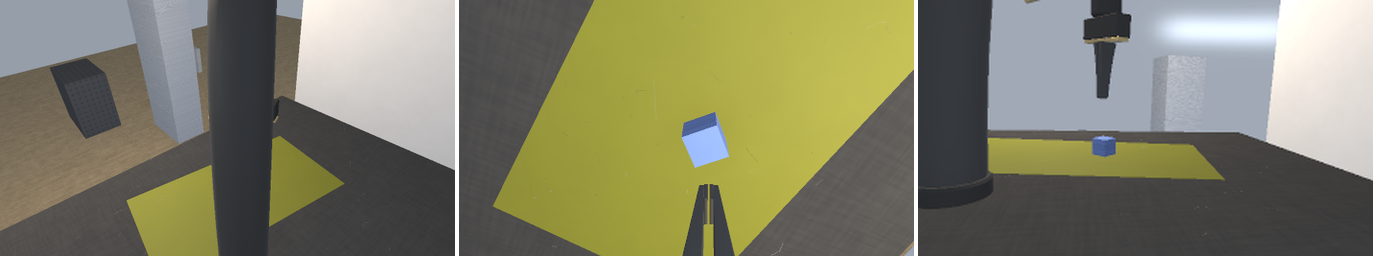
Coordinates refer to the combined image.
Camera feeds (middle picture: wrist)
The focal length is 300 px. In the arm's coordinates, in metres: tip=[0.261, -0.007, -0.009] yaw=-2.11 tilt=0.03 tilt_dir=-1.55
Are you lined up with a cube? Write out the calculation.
Cube: at (704, 140)
Going straight down, the gripper lands at: (706, 141)
Gap right in the image ≈ -0.001 m
Gap up in the image ≈ 0.000 m
Image right, in the arm's axes = (cos(yaw), sin(yaw)) = (cos(-2.11), sin(-2.11)) = (-0.513, -0.858)
Image up, in the arm's axes = (-sin(yaw), cos(yaw)) = (0.858, -0.513)
Move = gap right × image right + gap up × image up = -0.001 × (-0.513, -0.858) + 0.000 × (0.858, -0.513) = (0.001, 0.001) m
Target = tip + move = (0.261, -0.007) + (0.001, 0.001) = (0.262, -0.006) m
Distance to move = √(0.001² + 0.001²) = 0.001 m
Lined up (within 0.02 m)? 0.001 < 0.02, so yes
